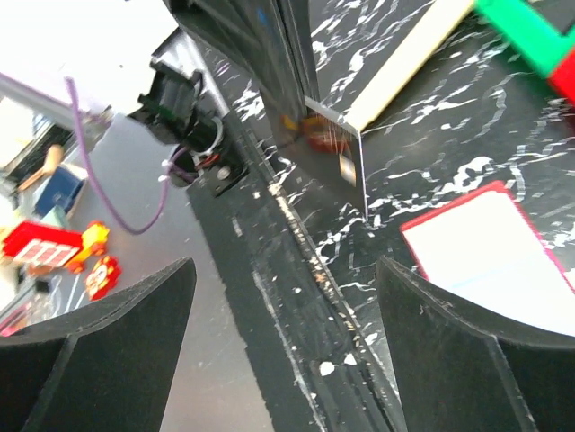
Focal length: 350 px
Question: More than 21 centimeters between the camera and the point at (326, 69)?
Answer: Yes.

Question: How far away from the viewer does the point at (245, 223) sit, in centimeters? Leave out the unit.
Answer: 48.4

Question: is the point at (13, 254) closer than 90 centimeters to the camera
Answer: Yes.

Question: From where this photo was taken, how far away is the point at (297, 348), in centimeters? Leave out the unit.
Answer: 39.5

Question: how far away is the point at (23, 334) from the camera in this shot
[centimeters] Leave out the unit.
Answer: 7.0

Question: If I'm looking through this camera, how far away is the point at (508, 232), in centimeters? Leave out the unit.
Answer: 31.8

